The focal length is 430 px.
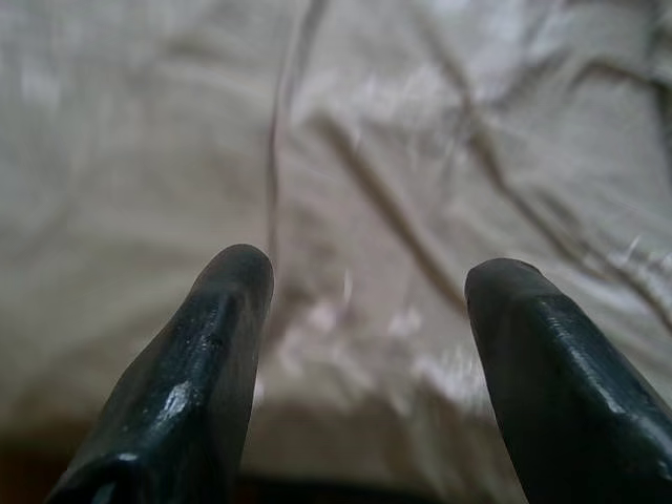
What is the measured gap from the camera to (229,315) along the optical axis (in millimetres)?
69

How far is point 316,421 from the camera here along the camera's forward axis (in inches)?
10.98

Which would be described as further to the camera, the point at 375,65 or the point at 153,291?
the point at 375,65

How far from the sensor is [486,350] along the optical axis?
0.094m

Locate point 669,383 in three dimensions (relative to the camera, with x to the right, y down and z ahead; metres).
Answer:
(0.267, 0.107, 0.337)

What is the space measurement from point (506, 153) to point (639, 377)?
0.366 metres

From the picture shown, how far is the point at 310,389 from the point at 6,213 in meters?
0.231

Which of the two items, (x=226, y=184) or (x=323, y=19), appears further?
(x=323, y=19)

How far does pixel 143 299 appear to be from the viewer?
27.5 cm

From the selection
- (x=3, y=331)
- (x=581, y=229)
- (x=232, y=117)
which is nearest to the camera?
(x=3, y=331)

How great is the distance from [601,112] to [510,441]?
1.607ft

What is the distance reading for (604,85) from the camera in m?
0.471

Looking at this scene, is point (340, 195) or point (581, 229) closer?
point (340, 195)

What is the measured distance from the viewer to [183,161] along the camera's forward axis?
31.7 centimetres

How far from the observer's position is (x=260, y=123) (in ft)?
1.124

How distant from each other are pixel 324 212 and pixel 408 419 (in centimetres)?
16.0

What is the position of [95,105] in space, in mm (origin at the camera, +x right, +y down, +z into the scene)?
(-184, -111, 321)

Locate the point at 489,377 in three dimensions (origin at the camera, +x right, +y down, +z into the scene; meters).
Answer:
(0.033, 0.027, 0.091)

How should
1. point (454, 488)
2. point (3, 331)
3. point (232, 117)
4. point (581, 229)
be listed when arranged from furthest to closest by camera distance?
point (581, 229) → point (232, 117) → point (454, 488) → point (3, 331)

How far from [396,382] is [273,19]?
337 millimetres

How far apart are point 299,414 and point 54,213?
21.2cm

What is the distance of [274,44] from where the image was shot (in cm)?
38.0

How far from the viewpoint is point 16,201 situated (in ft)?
0.927
